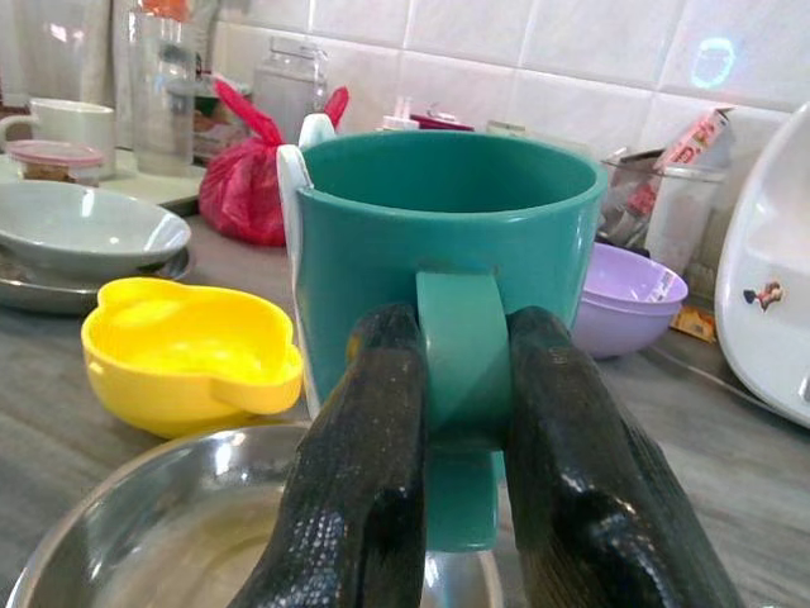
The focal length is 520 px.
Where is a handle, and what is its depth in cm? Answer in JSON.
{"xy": [462, 319], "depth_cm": 8.6}
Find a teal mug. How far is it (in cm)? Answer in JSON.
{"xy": [465, 227], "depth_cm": 9.4}
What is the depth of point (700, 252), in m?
0.607
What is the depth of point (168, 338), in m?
0.315
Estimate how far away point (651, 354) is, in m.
0.498
